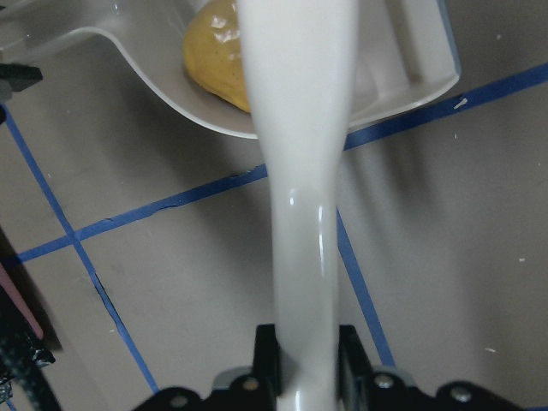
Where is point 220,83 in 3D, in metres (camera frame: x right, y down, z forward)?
(-0.032, -0.072, 0.230)

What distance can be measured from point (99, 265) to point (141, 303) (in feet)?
0.173

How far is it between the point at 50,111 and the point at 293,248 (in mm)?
286

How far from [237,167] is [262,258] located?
7.5 cm

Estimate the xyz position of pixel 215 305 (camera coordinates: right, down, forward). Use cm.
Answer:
(-5.2, 8.5, 34.5)

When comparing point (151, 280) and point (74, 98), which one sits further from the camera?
point (151, 280)

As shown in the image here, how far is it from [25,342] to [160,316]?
0.150 meters

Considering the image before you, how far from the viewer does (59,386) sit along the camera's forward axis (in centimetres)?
45.3

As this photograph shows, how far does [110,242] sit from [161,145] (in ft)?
0.362

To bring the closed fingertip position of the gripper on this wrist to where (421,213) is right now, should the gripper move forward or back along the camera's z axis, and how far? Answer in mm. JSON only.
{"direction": "forward", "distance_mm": 107}

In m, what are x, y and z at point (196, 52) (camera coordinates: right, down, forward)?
(-0.046, -0.089, 0.230)

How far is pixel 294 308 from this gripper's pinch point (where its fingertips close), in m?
0.037

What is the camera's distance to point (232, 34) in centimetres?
21.9

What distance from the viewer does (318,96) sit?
12.8cm

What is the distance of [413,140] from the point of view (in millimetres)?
253

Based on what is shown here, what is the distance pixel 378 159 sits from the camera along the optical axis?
26.4 centimetres

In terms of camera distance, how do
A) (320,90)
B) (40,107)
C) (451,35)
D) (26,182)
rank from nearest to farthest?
(320,90) → (451,35) → (40,107) → (26,182)

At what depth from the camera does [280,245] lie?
135mm

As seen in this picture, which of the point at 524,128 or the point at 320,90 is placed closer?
the point at 320,90

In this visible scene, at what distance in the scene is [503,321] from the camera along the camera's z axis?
27.7 centimetres

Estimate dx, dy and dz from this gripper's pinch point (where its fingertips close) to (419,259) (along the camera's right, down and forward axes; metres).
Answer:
(0.089, -0.021, 0.119)

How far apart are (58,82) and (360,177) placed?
24.6 cm

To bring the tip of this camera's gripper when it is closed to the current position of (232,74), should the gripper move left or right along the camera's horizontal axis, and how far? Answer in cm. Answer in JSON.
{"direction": "left", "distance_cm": 3.6}

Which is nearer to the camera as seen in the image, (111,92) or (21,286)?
(111,92)

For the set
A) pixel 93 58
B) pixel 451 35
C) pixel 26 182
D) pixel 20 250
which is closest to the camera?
pixel 451 35

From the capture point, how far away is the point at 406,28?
0.761ft

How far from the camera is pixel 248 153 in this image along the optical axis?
28.8cm
